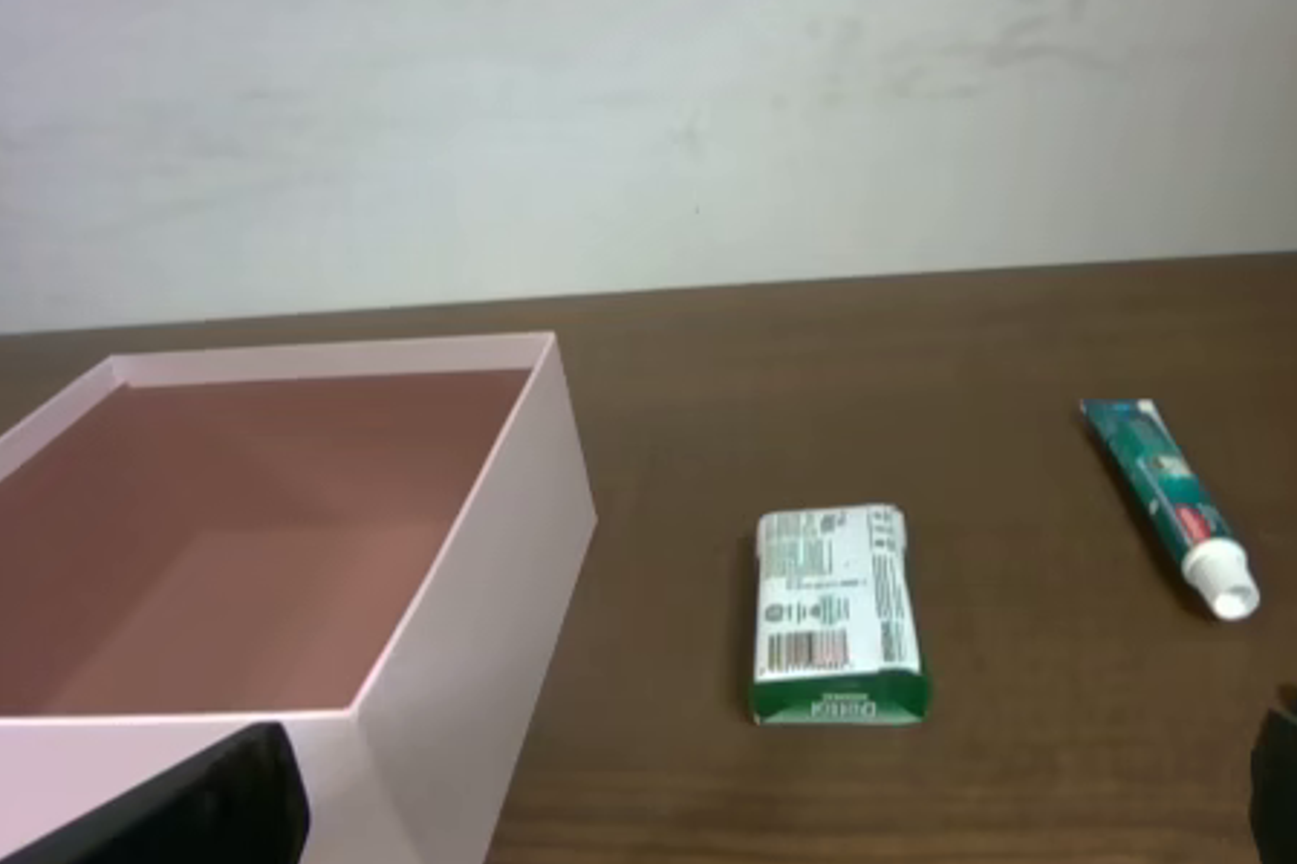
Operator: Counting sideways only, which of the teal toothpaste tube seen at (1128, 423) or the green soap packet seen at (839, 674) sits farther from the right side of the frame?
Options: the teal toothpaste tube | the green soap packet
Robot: the green soap packet
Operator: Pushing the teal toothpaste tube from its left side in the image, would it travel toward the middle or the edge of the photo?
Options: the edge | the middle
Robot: the edge
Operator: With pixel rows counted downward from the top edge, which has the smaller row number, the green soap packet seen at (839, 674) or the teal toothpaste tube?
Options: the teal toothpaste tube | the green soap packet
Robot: the teal toothpaste tube
